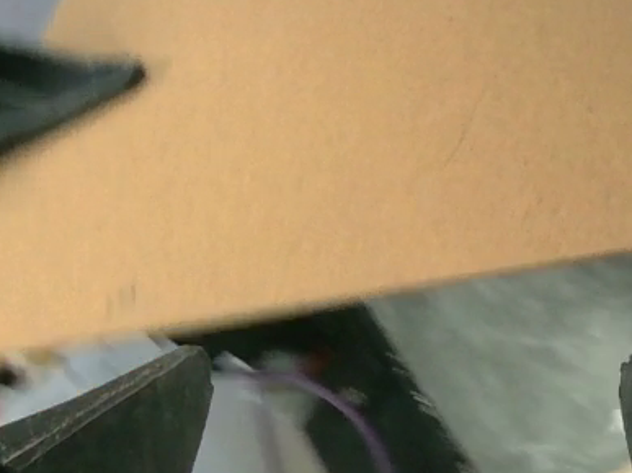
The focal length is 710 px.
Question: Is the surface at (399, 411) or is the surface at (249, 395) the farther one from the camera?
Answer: The surface at (249, 395)

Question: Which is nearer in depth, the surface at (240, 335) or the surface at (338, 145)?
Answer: The surface at (338, 145)

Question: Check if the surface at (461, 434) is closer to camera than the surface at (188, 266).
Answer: No

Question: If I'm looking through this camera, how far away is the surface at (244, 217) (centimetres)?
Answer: 21.4 cm

